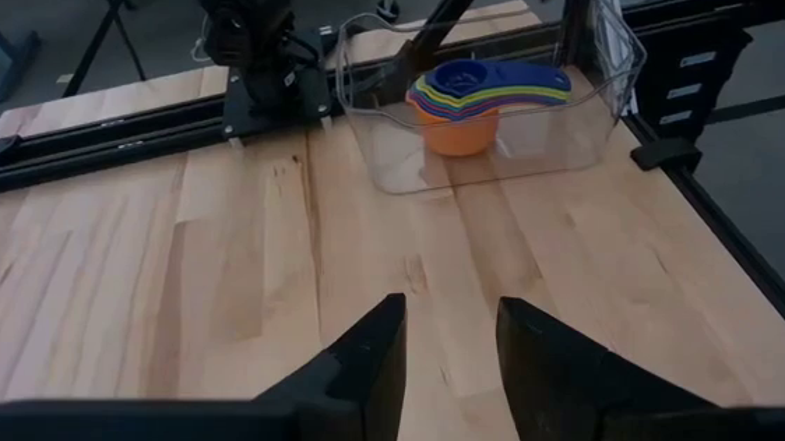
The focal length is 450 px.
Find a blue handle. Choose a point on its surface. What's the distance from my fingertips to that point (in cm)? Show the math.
Where the fingertips would meet: pixel (460, 319), depth ≈ 11.0 cm
Blue handle: pixel (460, 77), depth ≈ 43.2 cm
Forward = object depth - fingertip depth = 43.2 - 11.0 = 32.2 cm
Right of the fingertips ≈ 3.0 cm
Down from the fingertips ≈ -17.5 cm
Distance = √(forward² + right² + down²) = √(32.2² + 3.0² + (-17.5)²) = 36.8 cm
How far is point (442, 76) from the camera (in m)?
0.44
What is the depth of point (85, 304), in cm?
40.4
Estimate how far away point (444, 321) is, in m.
0.35
